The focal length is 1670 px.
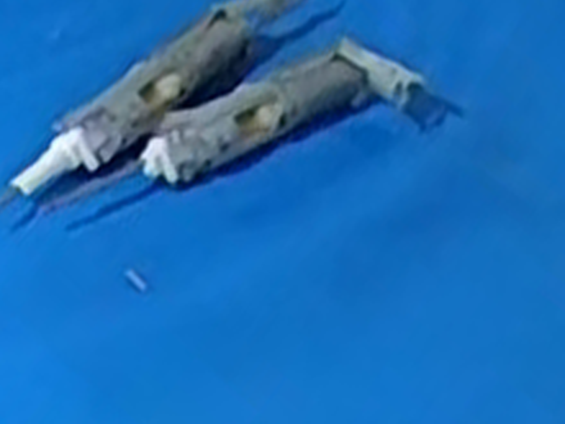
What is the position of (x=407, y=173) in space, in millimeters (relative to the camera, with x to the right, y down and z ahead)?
(40, -12, 535)

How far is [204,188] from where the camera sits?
52.9 centimetres

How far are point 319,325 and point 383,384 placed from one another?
27 mm

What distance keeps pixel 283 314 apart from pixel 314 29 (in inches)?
5.47

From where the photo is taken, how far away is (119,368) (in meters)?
0.474

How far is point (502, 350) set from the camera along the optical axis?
48.5cm

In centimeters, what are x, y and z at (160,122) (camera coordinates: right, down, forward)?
(-3.9, -2.9, 53.4)

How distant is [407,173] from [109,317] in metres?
0.111

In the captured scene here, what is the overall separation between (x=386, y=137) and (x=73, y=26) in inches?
4.91

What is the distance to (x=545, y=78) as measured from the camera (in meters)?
0.570

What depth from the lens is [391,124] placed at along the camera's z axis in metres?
0.549

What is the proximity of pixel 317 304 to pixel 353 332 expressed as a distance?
0.015m

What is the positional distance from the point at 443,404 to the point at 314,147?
10.9 centimetres

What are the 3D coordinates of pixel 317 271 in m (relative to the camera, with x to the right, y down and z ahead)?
(0.010, 0.018, 0.505)

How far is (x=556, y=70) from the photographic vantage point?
0.572 metres

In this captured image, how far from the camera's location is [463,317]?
1.618 ft

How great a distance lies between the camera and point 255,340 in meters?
0.485

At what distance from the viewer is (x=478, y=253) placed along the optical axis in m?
0.512
